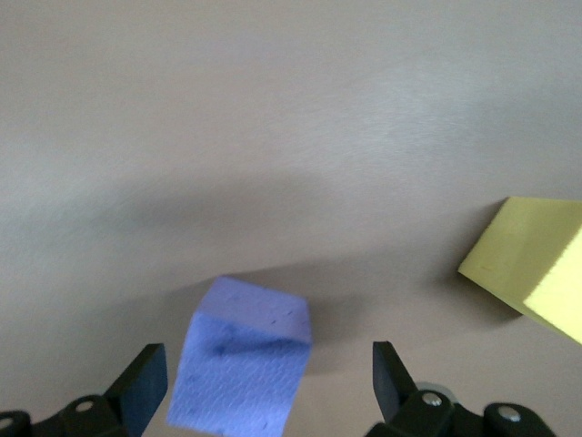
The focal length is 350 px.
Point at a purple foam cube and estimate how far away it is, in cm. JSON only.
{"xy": [241, 368], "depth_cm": 17.0}
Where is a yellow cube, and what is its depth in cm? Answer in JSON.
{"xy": [532, 272], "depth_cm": 17.1}
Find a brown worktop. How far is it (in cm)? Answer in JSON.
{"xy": [273, 118], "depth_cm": 21.4}
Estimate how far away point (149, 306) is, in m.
0.228
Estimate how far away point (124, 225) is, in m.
0.221
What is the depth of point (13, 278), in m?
0.224
